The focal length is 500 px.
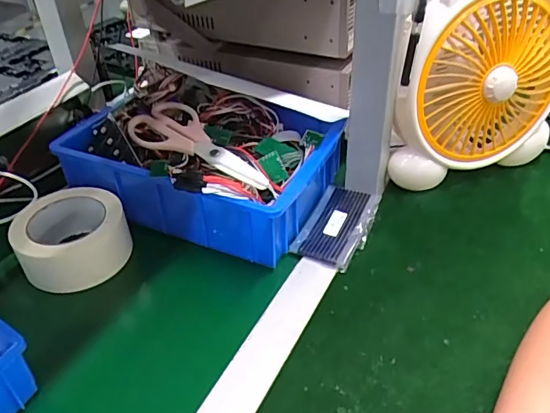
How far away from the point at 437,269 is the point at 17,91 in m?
0.590

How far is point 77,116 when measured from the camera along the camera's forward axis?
63.5 cm

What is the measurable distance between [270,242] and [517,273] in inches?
9.81

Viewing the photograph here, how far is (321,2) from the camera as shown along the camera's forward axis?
1.777 feet

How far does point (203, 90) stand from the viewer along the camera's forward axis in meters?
0.604

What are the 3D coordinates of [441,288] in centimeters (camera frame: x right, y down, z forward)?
(16.1, 8.0, 48.1)

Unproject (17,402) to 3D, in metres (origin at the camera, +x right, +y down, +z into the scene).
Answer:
(-0.204, 0.155, 0.393)

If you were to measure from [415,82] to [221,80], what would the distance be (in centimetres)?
24.3

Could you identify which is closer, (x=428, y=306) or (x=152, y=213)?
(x=428, y=306)

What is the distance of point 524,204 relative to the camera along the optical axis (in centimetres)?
57.1

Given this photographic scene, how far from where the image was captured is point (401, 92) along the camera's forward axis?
1.649ft

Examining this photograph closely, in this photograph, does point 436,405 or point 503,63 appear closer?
point 436,405

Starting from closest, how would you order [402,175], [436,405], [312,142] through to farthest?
[436,405]
[312,142]
[402,175]

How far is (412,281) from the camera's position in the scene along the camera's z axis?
490mm

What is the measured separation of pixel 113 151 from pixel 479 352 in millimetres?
411

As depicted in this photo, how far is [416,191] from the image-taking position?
0.602 metres

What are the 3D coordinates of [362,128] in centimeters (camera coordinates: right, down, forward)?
(9.8, -8.7, 55.8)

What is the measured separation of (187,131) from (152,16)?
0.776 feet

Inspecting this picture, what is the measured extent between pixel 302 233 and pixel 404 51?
21.2 cm

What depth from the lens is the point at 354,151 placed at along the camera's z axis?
22.90 inches

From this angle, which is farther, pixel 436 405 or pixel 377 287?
pixel 377 287

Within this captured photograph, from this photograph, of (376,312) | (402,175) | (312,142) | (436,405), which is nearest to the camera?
(436,405)

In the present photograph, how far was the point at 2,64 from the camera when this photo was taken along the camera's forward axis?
746mm
